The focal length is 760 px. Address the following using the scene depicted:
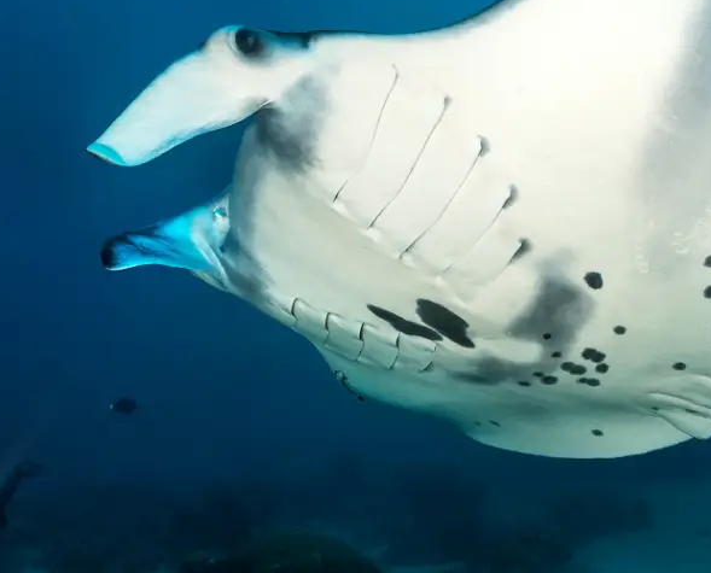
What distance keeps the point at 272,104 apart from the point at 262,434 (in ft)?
161

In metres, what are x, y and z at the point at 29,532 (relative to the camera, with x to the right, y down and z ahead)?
(-8.30, 6.23, 19.92)

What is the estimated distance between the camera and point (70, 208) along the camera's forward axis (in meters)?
42.6

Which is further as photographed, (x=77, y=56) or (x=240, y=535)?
(x=77, y=56)

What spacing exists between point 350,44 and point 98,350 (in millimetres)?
71496

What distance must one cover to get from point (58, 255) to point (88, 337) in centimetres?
1938

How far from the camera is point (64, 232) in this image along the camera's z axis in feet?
152

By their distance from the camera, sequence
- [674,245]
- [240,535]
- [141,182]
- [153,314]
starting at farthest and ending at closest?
[153,314]
[141,182]
[240,535]
[674,245]

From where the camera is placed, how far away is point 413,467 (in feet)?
81.8

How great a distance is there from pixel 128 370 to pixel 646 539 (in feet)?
197

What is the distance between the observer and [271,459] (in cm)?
4104

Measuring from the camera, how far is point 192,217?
117 inches

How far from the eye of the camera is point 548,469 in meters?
24.1

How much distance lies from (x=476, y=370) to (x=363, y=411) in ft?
140

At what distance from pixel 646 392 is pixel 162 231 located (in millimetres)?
2105

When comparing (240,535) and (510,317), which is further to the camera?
(240,535)

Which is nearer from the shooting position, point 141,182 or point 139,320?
point 141,182

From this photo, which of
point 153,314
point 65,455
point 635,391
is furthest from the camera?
point 153,314

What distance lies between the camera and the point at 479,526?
1641 centimetres

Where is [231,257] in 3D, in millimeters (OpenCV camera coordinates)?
(-474, -114, 2903)

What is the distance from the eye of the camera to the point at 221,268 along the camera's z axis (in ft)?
9.80

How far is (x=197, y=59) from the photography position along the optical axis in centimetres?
203

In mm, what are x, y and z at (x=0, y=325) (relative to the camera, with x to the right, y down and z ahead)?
(-28652, 3031, 61966)
